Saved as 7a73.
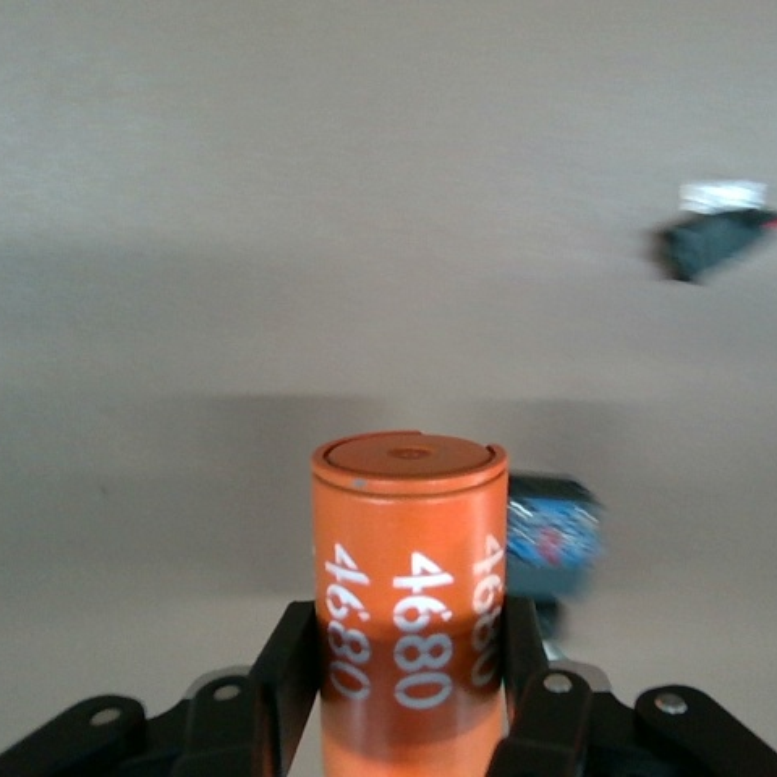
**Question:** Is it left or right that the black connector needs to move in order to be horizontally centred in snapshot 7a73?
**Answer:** left

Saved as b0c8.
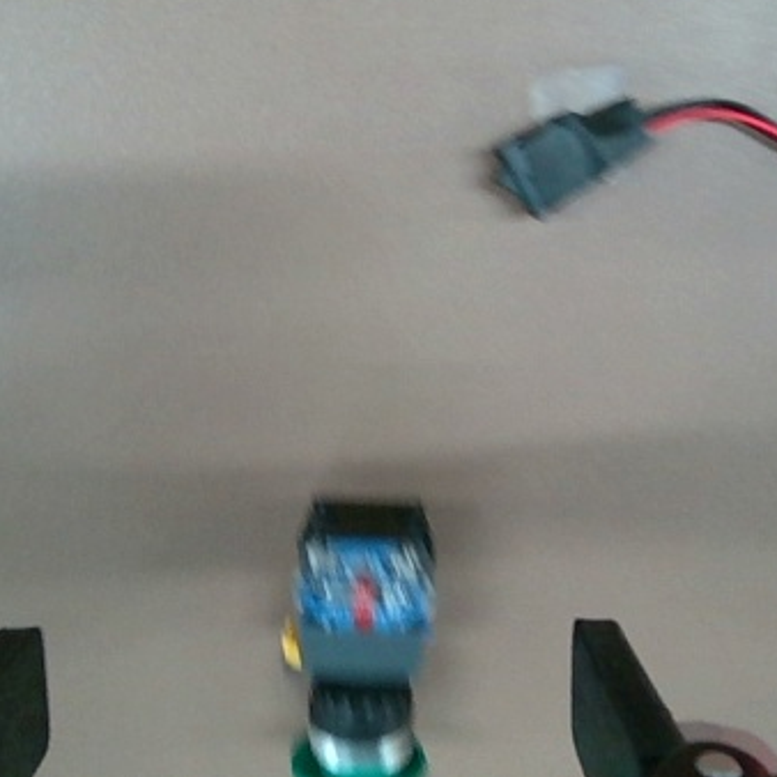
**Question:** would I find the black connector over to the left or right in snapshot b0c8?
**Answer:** right

